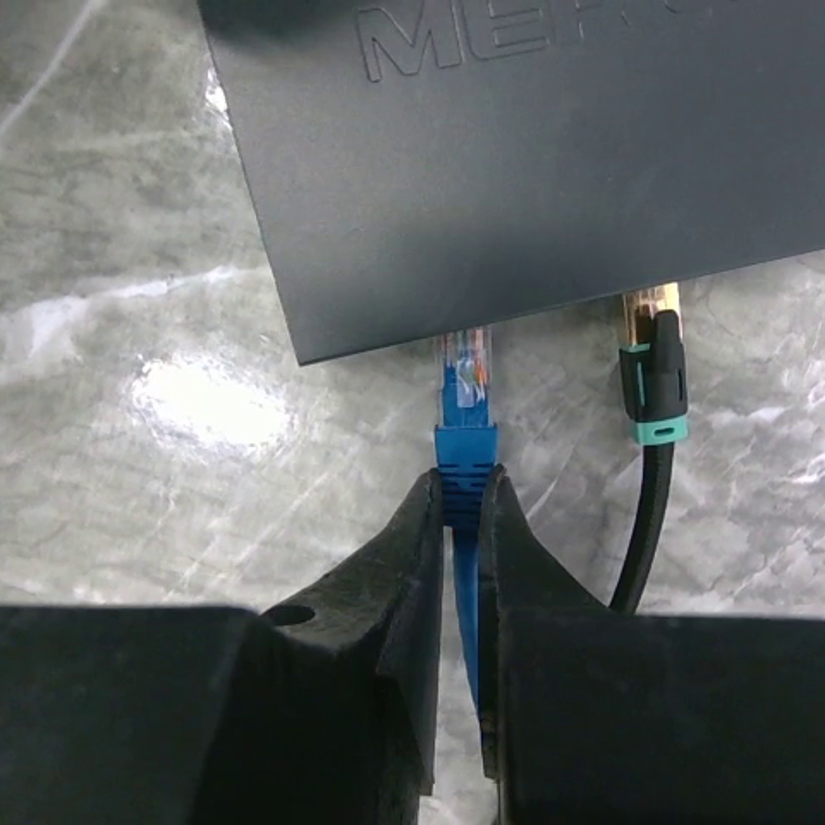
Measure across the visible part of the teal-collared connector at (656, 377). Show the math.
Actual size ≈ 1.3 cm
Endpoints: (623, 381), (685, 375)
Apparent size = √((685 - 623)² + (381 - 375)²) = 62 px
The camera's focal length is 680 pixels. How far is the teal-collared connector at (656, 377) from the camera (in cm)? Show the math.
Distance from the camera = focal length × actual size / apparent size = 680 × 1.3 / 62 = 14.3 cm
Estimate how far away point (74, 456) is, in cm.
14.7
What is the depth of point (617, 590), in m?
0.15
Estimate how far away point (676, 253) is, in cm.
12.5
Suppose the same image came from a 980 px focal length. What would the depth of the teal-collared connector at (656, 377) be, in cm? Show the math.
Distance from the camera = focal length × actual size / apparent size = 980 × 1.3 / 62 = 20.5 cm
